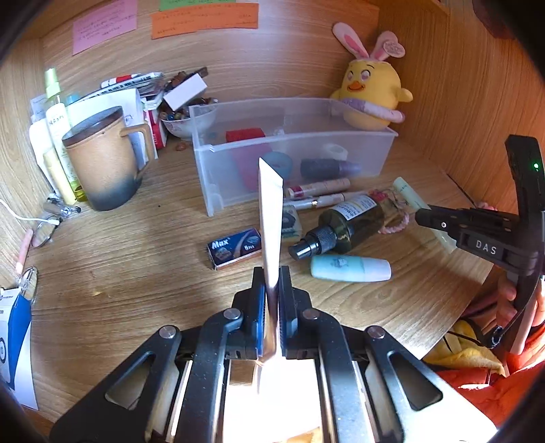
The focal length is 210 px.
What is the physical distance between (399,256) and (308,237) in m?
0.107

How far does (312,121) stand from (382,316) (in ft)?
1.094

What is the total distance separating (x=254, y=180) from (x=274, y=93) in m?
0.316

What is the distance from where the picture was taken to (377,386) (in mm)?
41

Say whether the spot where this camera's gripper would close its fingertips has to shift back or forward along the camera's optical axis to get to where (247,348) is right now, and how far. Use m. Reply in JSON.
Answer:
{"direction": "back", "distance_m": 0.071}

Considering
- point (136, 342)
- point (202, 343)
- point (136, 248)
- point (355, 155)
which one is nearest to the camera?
point (202, 343)

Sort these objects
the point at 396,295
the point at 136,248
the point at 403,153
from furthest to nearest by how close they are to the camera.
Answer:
the point at 403,153
the point at 136,248
the point at 396,295

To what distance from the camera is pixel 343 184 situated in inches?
9.59

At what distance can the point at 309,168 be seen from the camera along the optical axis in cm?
22.6

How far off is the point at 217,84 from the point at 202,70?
62 mm

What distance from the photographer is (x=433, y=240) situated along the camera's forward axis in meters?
0.198

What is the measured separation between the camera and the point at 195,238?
193 millimetres

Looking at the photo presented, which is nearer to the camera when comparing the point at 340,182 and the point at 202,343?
the point at 202,343

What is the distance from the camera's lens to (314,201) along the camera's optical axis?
0.223 meters

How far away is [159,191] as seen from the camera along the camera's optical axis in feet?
0.794

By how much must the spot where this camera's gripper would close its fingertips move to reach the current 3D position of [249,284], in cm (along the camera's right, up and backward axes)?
(-1.8, -1.6, -3.2)

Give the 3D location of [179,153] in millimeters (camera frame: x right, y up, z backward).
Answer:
(-155, 113, -314)

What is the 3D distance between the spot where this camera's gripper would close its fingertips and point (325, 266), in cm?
5.3

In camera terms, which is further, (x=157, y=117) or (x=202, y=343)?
(x=157, y=117)

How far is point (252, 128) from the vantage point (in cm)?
30.3

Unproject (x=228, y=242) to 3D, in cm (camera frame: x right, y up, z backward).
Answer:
(-3.9, -1.9, -18.2)

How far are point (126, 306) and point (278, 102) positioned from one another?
0.340m

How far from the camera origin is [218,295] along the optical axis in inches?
6.07

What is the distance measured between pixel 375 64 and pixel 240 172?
39.3cm

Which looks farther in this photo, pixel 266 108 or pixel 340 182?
pixel 266 108

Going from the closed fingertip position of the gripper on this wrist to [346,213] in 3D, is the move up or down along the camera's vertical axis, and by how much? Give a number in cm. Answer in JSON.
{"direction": "up", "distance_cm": 4.1}

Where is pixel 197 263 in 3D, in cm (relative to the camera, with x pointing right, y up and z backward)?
(-6.6, -3.7, -17.4)
